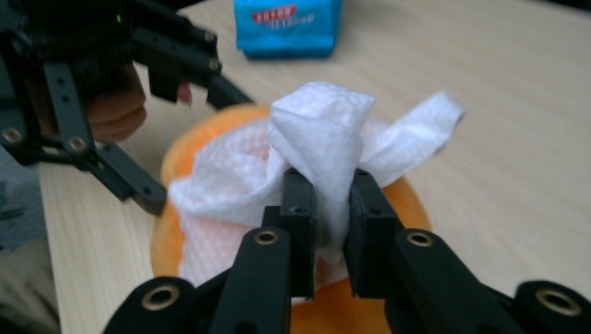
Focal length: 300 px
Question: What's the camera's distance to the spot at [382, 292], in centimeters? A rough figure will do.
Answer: 8 cm

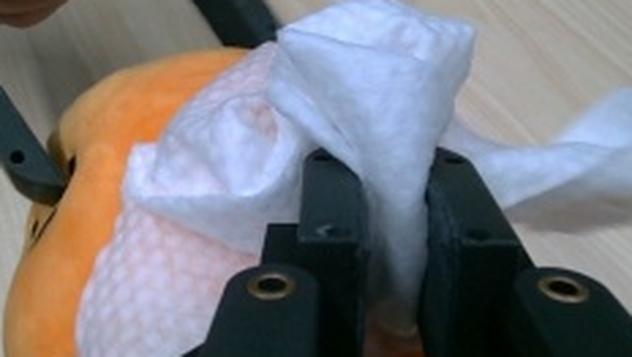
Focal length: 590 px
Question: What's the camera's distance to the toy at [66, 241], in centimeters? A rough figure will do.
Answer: 11 cm

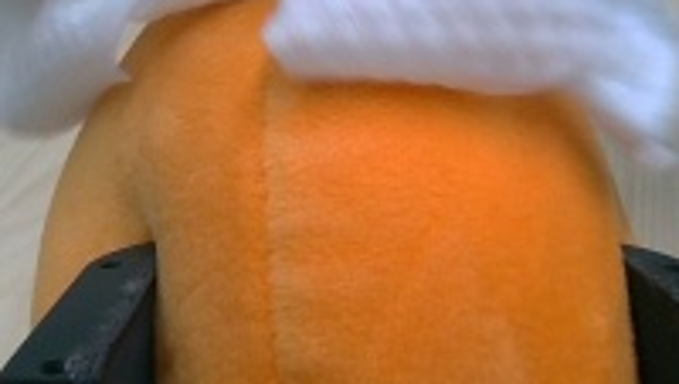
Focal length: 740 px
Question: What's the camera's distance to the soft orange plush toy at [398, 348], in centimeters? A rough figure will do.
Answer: 7 cm

